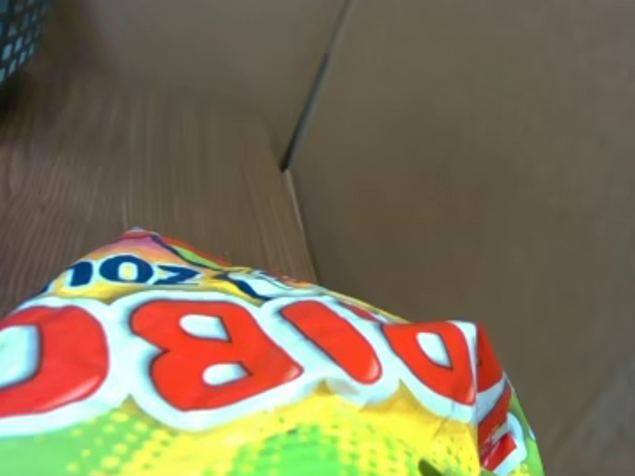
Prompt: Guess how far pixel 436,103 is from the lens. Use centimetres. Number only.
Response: 43.5

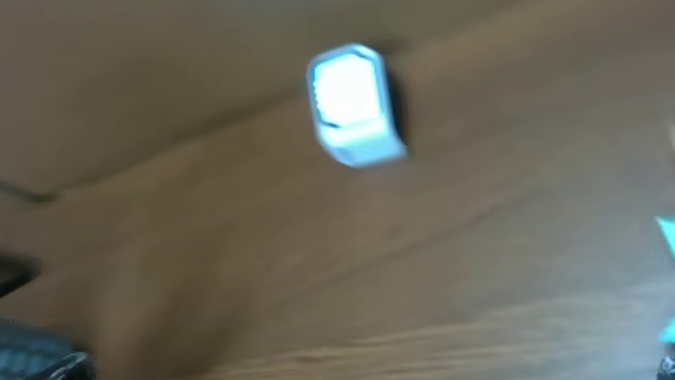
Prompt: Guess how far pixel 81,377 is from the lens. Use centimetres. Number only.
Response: 9.3

